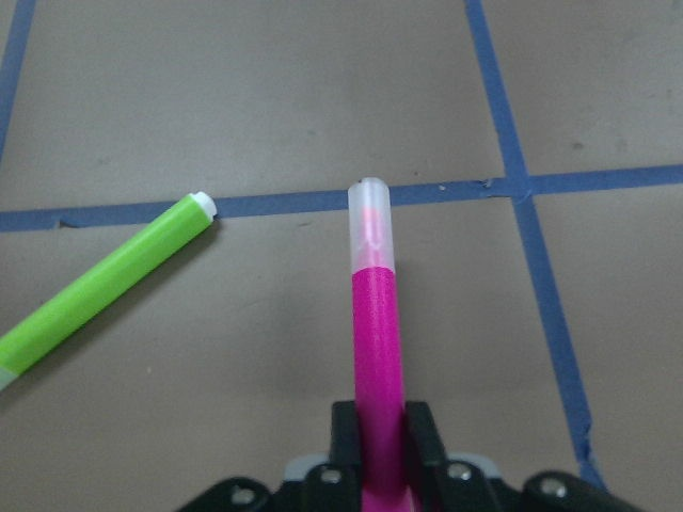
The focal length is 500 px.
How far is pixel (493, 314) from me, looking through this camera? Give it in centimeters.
20.3
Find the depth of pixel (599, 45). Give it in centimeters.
26.1
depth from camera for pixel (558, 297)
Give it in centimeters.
20.6
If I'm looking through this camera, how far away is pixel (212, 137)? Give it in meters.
0.236
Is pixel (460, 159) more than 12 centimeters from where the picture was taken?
Yes
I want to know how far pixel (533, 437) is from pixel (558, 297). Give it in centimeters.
5.8
